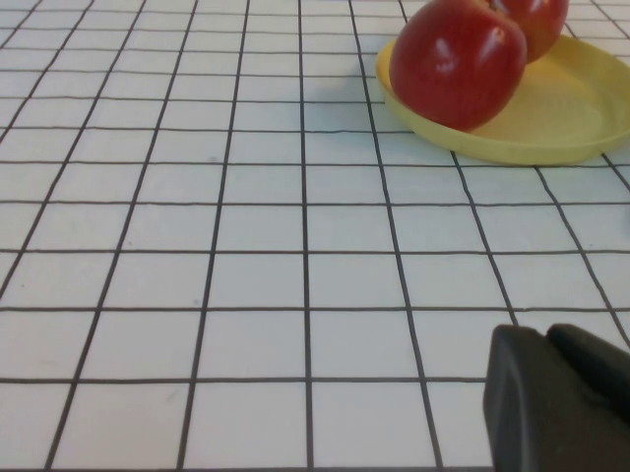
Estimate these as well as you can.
> how far away is the spot at pixel column 283, row 89 from the camera in this shot
Use millimetres. A rough figure will do.
439 mm.
> Along the camera's viewing axis, how much farther is the spot at pixel column 271, row 42 than the spot at pixel column 279, row 296 in millimetres? A rough figure will do.
209 mm.
> What's the distance to the spot at pixel column 145, row 327 from the camera position in millimetres? A rough figure will do.
276 mm.
> I'd like the distance from the camera to the spot at pixel column 611, row 167. Use millimetres. A rough figure will do.
366 mm.
> How far does the camera sit from the spot at pixel column 428, row 130 in millimetres? A rough figure will do.
373 mm.
> Depth estimate for the spot at pixel column 470, row 240, please. Use millimetres. A rough figure will do.
318 mm.
> How much distance lies between the spot at pixel column 271, row 42 and the spot at pixel column 611, row 167, point to point in millimetres? A rough figure will do.
282 mm.
> Estimate the real-world distance between the spot at pixel column 428, row 130 and the spot at pixel column 145, row 327. Use millimetres. A rough figure will do.
210 mm.
